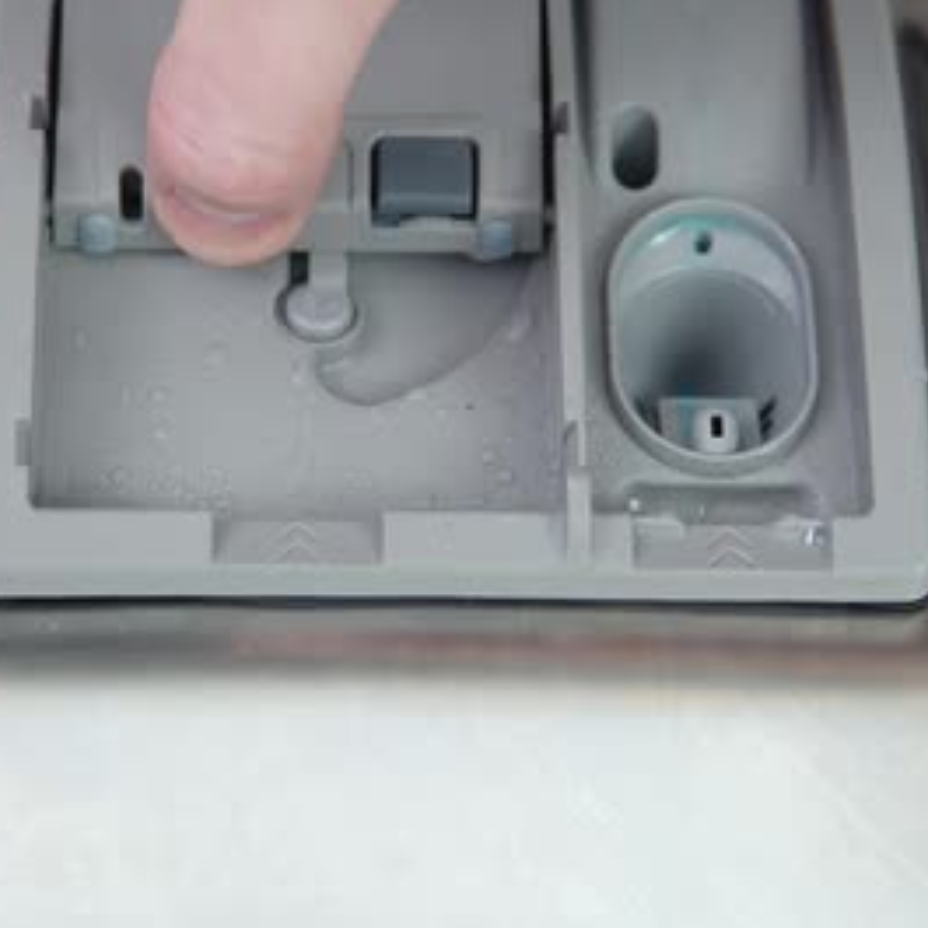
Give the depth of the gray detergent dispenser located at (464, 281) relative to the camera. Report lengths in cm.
Approximately 56.9 centimeters.
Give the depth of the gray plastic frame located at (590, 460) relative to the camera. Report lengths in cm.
Approximately 54.7 centimeters.
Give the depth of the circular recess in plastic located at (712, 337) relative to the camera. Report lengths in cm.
Approximately 57.8 centimeters.
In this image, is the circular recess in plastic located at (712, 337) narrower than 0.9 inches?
No.
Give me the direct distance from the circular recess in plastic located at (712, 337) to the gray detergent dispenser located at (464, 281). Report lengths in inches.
roughly 1.7 inches
